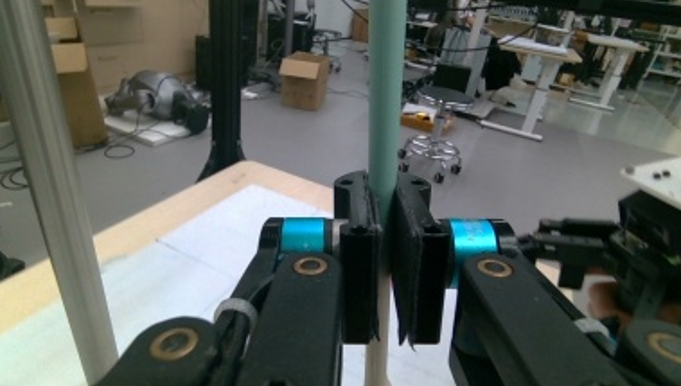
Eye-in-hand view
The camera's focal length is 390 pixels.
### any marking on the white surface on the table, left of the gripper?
A thin dark line

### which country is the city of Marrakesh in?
Marrakesh is in Morocco.

### How much is the distance from the point at (387, 79) to the spot at (218, 17)? Use millimeters. No need to be exact. Reply in plain English.
Somewhere around 1322 mm.

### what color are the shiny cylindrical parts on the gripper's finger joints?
They're a bright metallic blue.

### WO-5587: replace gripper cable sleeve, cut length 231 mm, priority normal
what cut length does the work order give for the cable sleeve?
The cut length is 231 mm.

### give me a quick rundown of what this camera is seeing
A black two-finger gripper is closed around an upright rod over a table with a light wood edge and a white covering. Behind it is a cluttered lab or workshop with a grey floor, cardboard boxes, a wheeled stool and some desks. Part of another black mechanism shows at the right edge.

